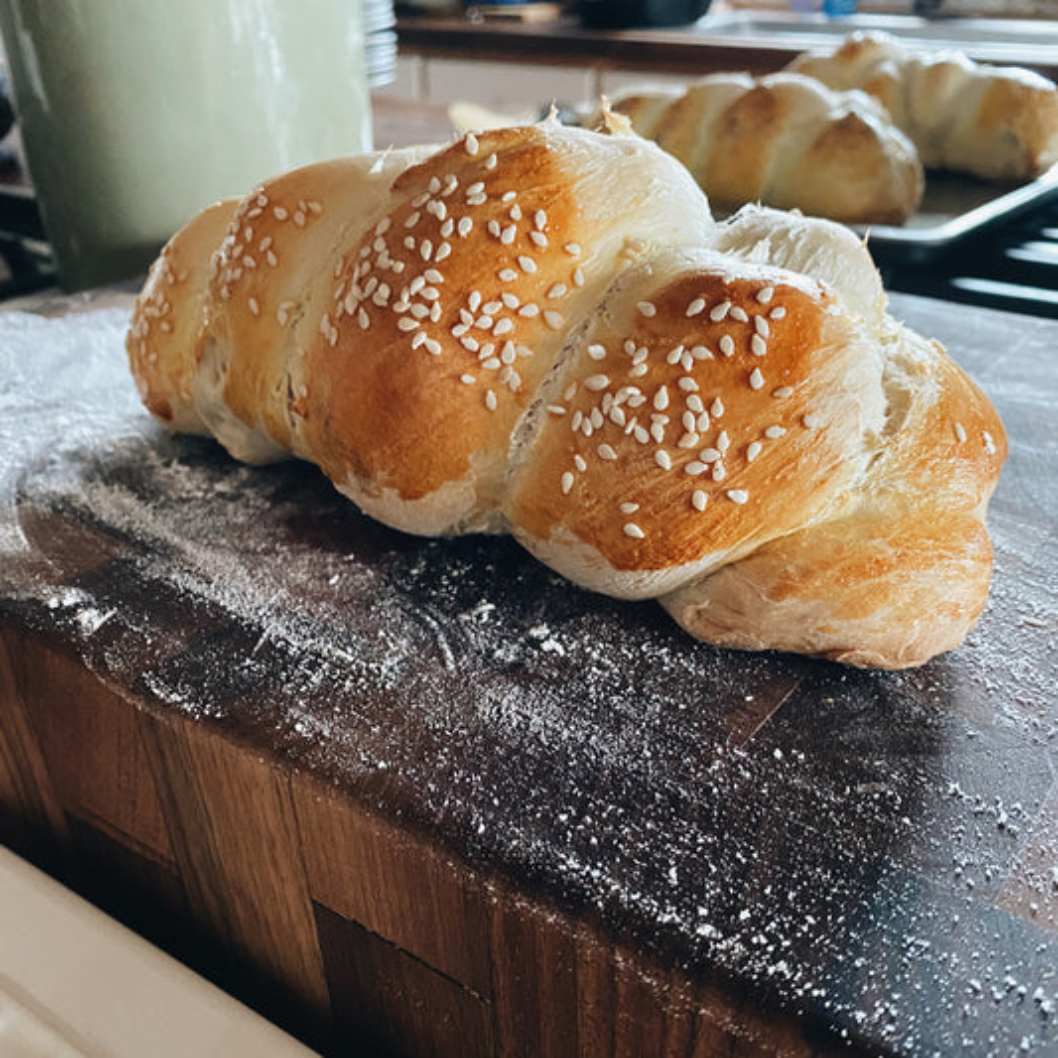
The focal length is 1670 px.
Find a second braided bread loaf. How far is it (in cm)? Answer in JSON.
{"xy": [783, 145], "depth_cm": 75.4}
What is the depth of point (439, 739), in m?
0.423
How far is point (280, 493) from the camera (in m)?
0.514
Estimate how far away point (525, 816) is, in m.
0.404
